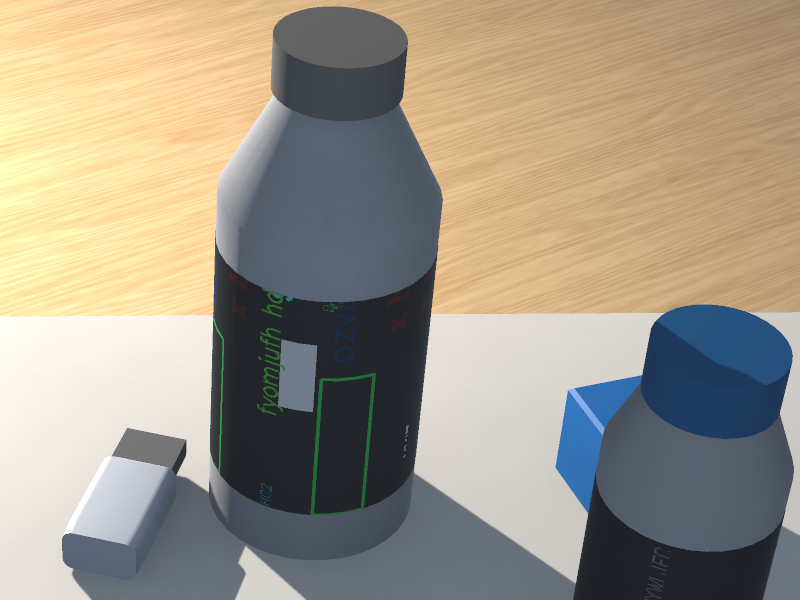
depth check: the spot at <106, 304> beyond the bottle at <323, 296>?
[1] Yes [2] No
[1] Yes
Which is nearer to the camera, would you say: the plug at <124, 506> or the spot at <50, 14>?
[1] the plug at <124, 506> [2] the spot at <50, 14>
[1] the plug at <124, 506>
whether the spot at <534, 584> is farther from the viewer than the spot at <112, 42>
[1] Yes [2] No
[2] No
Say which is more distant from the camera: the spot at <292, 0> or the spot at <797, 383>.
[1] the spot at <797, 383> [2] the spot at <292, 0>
[2] the spot at <292, 0>
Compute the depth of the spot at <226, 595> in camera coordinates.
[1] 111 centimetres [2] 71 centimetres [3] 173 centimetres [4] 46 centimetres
[4] 46 centimetres
